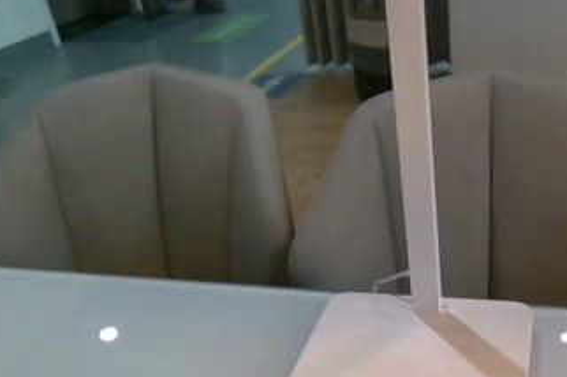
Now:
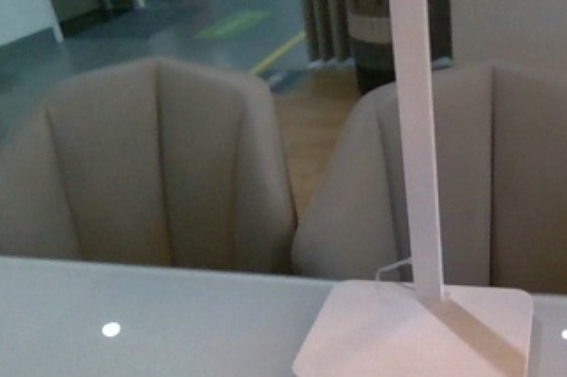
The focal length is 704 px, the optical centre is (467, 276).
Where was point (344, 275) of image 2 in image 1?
[340, 287]
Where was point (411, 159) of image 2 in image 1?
[408, 171]
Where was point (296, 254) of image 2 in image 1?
[293, 264]
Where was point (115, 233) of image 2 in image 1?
[109, 242]
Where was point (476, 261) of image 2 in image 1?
[475, 271]
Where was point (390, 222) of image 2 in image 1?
[387, 232]
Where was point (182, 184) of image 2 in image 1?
[177, 193]
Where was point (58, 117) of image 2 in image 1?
[52, 125]
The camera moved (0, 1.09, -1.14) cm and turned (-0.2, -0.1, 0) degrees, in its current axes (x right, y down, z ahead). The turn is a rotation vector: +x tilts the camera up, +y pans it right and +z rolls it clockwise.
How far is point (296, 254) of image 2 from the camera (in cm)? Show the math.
Same point in image 1: (293, 264)
Lens distortion: small
With the camera's turn undone = (293, 264) rotated by (0.2, 0.1, 0) degrees = (294, 262)
Disparity in y = 262 - 254 = 8 px, too small to triangulate
Depth by eye: about 90.8 cm
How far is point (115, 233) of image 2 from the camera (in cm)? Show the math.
Same point in image 1: (109, 242)
Lens distortion: small
With the camera's turn undone = (109, 242) rotated by (0.2, 0.1, 0) degrees = (110, 240)
Disparity in y = 240 - 233 = 7 px, too small to triangulate
Depth by eye: about 104.5 cm
